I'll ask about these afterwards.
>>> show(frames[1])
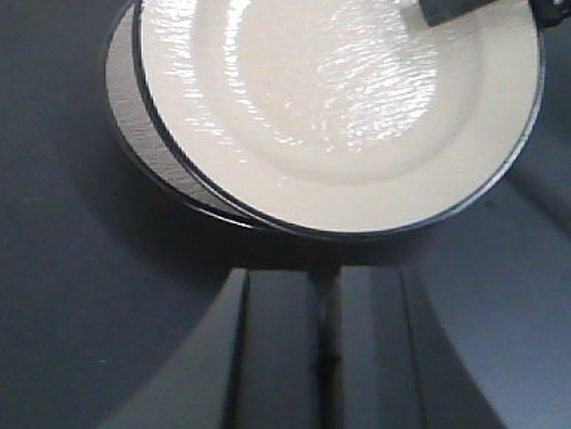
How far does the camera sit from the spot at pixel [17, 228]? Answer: 43.9 cm
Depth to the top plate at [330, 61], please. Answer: 40.6 cm
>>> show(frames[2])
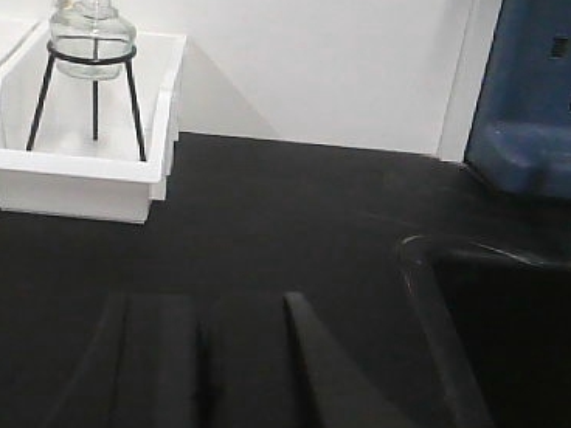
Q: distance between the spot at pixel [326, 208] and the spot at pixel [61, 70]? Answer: 27.7 cm
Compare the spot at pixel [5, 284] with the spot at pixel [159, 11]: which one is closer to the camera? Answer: The spot at pixel [5, 284]
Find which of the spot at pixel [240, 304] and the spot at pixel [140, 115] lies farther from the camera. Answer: The spot at pixel [140, 115]
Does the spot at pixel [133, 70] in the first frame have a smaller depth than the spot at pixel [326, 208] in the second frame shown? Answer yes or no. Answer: Yes
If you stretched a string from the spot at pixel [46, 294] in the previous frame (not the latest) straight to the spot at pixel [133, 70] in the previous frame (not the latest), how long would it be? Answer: 13.1 cm
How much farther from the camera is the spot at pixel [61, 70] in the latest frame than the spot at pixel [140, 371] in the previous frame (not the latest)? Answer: 25.4 cm
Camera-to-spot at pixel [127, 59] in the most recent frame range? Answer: 67.0 cm
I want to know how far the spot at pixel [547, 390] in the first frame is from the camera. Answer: 41.4 cm
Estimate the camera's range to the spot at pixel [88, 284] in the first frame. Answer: 42.4 cm
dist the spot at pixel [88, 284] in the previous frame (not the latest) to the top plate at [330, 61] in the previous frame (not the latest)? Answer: 18.3 cm
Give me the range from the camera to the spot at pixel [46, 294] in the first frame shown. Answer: 42.0 cm
